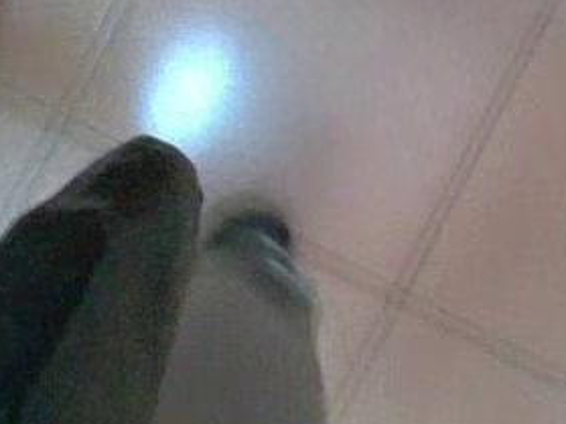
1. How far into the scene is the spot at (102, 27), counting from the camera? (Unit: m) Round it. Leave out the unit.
0.62
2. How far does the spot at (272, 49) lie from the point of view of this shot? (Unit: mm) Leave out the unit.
617
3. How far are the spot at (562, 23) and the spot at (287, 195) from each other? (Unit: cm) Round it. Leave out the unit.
25
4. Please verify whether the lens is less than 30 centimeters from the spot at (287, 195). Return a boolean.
False
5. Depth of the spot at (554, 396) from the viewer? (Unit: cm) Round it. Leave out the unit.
64
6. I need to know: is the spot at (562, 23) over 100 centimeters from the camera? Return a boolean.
False
